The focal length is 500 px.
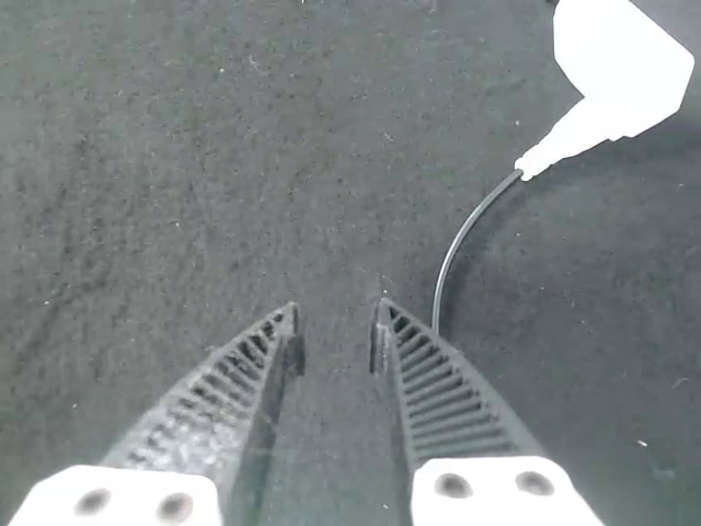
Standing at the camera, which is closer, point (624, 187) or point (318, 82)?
point (624, 187)

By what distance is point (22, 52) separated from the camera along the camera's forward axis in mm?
226

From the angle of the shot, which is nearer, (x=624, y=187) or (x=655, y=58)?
(x=655, y=58)

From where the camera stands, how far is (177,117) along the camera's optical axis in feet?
0.685

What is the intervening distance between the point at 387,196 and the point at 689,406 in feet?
0.401

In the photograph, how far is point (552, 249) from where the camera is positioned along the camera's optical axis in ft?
0.582

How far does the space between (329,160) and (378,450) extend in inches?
4.28

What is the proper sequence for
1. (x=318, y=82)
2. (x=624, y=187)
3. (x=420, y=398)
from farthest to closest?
(x=318, y=82)
(x=624, y=187)
(x=420, y=398)

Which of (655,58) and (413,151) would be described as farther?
(413,151)

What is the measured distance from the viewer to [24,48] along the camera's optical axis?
22.6 cm

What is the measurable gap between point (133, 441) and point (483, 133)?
159 mm

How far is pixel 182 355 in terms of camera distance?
184mm

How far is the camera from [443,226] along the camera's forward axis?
184 millimetres

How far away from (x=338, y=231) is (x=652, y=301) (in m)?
0.111

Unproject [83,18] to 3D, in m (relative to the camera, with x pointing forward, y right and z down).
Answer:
(0.227, -0.118, -0.108)

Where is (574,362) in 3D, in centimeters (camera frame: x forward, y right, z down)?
(16.8, 7.7, 3.6)

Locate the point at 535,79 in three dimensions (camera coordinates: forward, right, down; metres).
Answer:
(0.194, 0.074, -0.069)

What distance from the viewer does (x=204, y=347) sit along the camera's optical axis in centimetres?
18.3

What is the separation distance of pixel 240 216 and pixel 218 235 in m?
0.011

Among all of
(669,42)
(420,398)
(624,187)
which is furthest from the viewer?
(624,187)

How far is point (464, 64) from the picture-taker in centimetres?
20.0

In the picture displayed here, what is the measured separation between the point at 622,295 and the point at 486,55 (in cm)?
10.5

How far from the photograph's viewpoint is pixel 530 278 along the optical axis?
17.6 centimetres
